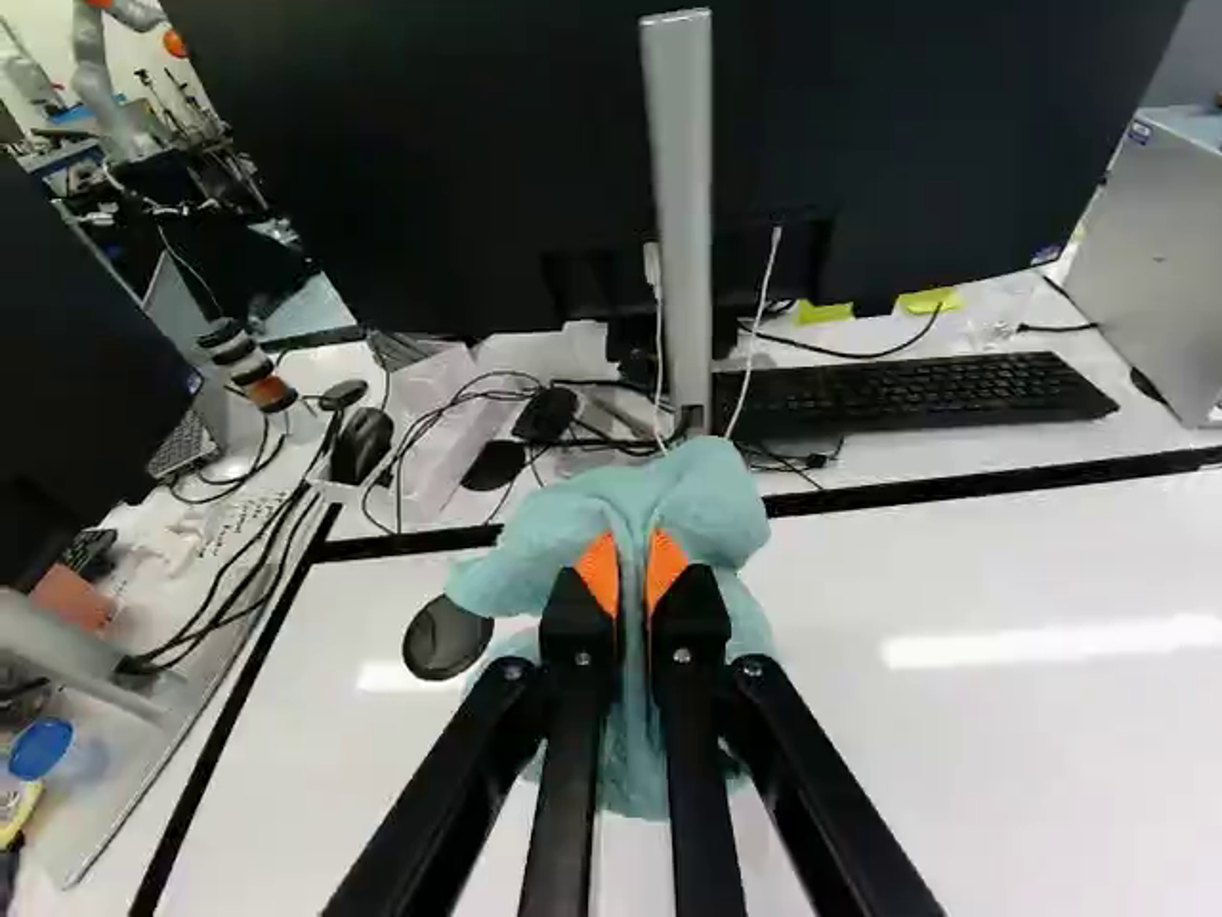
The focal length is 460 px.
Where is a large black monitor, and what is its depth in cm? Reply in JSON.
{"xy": [440, 151], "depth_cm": 36.7}
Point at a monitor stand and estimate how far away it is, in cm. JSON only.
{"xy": [682, 211], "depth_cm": 31.5}
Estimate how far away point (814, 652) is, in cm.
37.5
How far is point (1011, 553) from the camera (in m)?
0.411
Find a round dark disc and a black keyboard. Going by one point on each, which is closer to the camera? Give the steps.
Round dark disc: at (445, 639), depth ~ 42.4 cm
Black keyboard: at (915, 396), depth ~ 52.2 cm
Comparison: 42.4 < 52.2
Closer to the camera: round dark disc
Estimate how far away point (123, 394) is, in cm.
50.5
